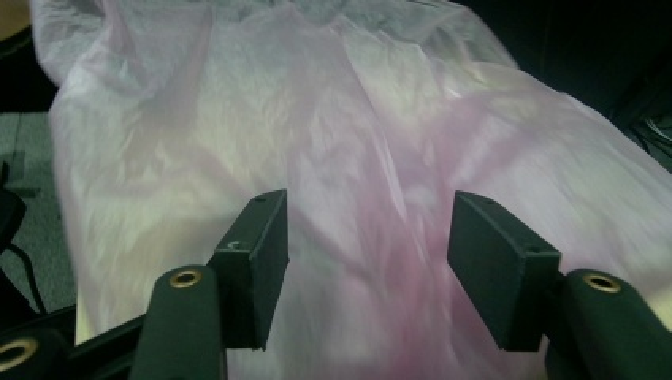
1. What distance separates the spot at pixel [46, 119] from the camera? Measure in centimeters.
135.6 centimeters
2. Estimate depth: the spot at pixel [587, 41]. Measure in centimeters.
130.7 centimeters
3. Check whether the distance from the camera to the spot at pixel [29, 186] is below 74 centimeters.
no
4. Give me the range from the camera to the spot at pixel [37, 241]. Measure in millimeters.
1068 millimeters
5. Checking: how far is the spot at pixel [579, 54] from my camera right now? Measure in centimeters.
134.3 centimeters
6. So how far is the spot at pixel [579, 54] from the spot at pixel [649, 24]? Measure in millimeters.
212 millimeters
